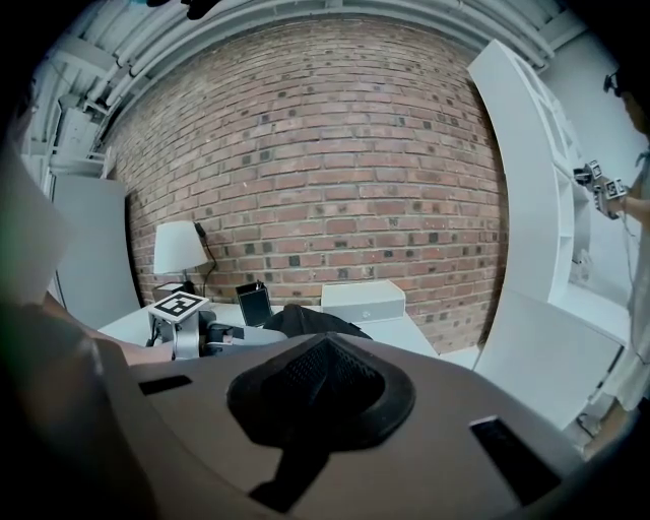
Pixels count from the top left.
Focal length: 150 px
Prompt: 0.06 meters: is the surface at (214, 340) farther than that from the camera?
a: No
b: Yes
Response: b

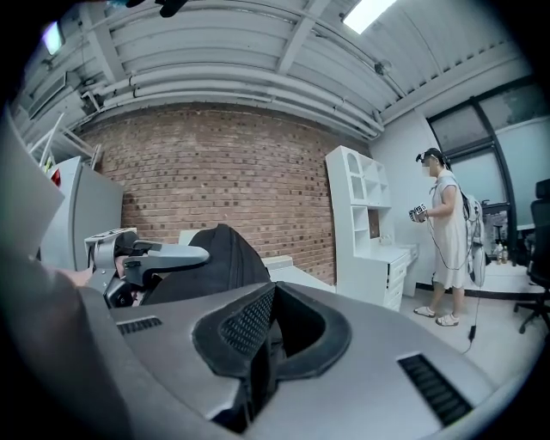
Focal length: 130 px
Prompt: 0.69 meters: is the surface at (324, 218) farther than that from the camera?
a: Yes
b: No
Response: a

